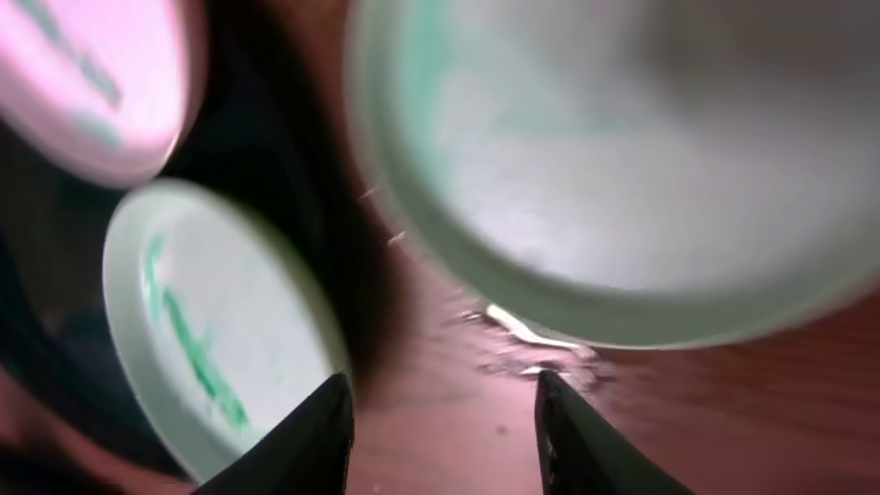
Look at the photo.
Q1. What left-right and up-down translation of the end effector aligns it with the top plate at (624, 158), leaving depth alone?
A1. Right: 6.5 cm, up: 3.5 cm

Q2. Work out how far the top plate at (624, 158) is from the camera's viewpoint.
A2. About 15.3 cm

